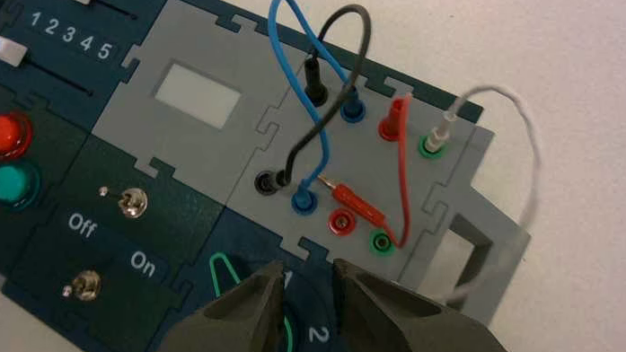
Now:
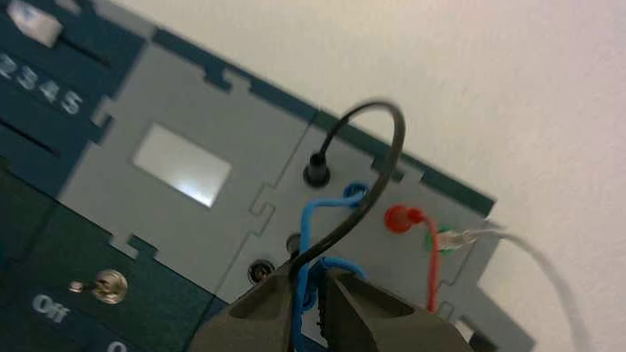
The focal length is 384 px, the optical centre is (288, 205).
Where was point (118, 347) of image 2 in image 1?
[139, 256]
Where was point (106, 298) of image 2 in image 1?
[128, 211]
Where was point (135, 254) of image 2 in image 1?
[155, 174]
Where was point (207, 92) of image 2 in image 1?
[219, 34]
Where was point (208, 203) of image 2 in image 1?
[220, 126]
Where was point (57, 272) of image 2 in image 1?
[88, 192]
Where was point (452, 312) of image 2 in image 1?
[446, 212]
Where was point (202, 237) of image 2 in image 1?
[214, 155]
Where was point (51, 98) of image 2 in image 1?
[86, 46]
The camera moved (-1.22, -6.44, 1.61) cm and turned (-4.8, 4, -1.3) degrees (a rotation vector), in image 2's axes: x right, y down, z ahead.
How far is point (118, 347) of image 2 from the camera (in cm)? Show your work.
In image 1: (139, 256)
Lens distortion: small
Corrected for the turn = (139, 256) rotated by (4.8, -4, 1.3) degrees = (108, 221)
Disparity in y = 221 - 347 = -126 px
Pixels from centre = 221 - 205 = 16 px
Depth = (focal length * move down - pixels from centre * move ahead) / disparity = (384 * (-6.44) - 16 * 1.61) / (-126) = (-2472.96 - 25.76) / (-126) = -2498.72 / (-126) = 19.8 cm
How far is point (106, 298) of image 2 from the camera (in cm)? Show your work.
In image 1: (128, 211)
Lens distortion: small
Corrected for the turn = (128, 211) rotated by (4.8, -4, 1.3) degrees = (95, 174)
Disparity in y = 174 - 298 = -124 px
Pixels from centre = 174 - 205 = -31 px
Depth = (focal length * move down - pixels from centre * move ahead) / disparity = (384 * (-6.44) - (-31) * 1.61) / (-124) = (-2472.96 - (-49.91)) / (-124) = -2423.05 / (-124) = 19.5 cm
